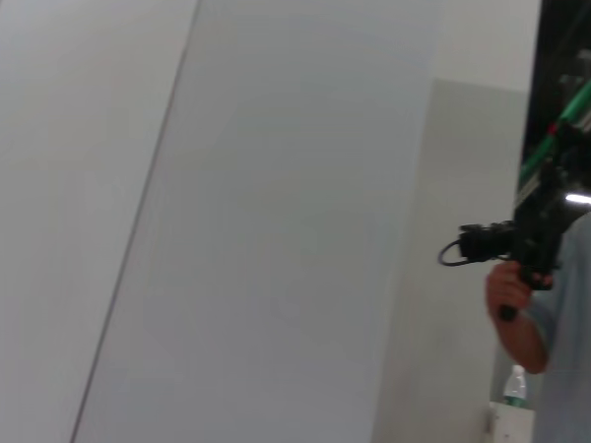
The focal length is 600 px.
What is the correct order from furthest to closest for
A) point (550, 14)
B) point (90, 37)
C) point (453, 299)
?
1. point (550, 14)
2. point (453, 299)
3. point (90, 37)

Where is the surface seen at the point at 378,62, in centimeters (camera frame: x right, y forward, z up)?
(12.5, 90.4, 23.9)

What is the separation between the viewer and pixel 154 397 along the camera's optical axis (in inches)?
31.69

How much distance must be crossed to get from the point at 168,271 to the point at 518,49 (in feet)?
5.159

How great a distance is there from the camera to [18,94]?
0.562m

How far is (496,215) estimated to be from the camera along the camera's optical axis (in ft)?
5.924

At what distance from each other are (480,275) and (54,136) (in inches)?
54.58

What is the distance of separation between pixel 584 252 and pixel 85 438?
0.828 meters

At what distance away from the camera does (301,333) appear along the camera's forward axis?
82.0 centimetres

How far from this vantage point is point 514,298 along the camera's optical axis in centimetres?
95.3

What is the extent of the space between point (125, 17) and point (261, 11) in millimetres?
249

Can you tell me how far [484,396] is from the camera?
1.654 meters

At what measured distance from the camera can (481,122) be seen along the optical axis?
1.889 meters

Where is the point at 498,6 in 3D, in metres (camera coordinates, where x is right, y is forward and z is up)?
(0.673, 2.007, 0.714)

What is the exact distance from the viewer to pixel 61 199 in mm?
666

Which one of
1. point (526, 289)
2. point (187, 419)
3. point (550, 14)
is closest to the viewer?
point (187, 419)

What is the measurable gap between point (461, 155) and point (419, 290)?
45.2cm

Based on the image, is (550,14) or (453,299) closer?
(453,299)

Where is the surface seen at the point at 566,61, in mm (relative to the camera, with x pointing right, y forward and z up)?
(1836, 4107, 1086)

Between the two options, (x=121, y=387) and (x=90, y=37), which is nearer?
(x=90, y=37)

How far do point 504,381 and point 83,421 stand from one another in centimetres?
144.0

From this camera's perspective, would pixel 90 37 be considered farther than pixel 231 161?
No

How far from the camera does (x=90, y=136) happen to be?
70.2cm
